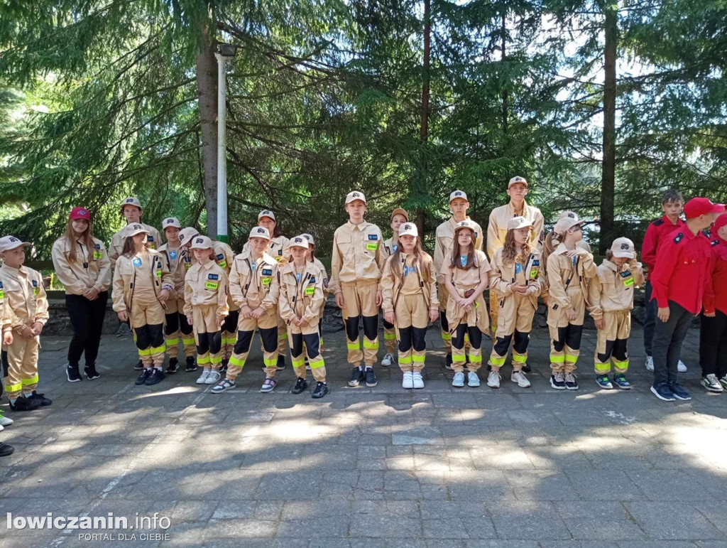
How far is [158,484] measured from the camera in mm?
3697

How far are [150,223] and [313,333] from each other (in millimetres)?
5833

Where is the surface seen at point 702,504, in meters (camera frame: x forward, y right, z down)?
(3.29, 2.27, 1.54)

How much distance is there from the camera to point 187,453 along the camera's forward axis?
13.8 feet

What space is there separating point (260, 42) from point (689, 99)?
7187mm

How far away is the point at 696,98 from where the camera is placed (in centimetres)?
806

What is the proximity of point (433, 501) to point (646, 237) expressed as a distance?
5050 mm

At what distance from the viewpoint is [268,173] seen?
9.80 m

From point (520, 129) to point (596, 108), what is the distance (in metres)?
1.82

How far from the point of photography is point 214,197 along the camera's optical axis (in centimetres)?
874

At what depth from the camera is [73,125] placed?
862 centimetres

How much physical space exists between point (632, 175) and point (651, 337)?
3.70 meters

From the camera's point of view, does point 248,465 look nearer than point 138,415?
Yes

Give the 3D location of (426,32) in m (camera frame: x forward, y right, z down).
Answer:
(8.59, 1.10, -4.22)

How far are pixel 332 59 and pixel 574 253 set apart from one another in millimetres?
5574

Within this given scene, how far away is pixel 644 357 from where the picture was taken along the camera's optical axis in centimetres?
686

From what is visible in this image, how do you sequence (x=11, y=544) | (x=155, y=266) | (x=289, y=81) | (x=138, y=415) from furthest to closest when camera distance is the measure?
(x=289, y=81) > (x=155, y=266) > (x=138, y=415) > (x=11, y=544)

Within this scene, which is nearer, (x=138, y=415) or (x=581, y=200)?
(x=138, y=415)

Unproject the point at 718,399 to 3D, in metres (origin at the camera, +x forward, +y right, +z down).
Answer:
(5.25, 3.80, 1.34)

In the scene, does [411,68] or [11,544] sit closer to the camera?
[11,544]

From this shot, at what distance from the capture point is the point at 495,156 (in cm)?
834

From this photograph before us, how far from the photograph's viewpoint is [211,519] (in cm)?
322

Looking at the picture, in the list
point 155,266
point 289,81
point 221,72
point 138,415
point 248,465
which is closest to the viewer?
point 248,465
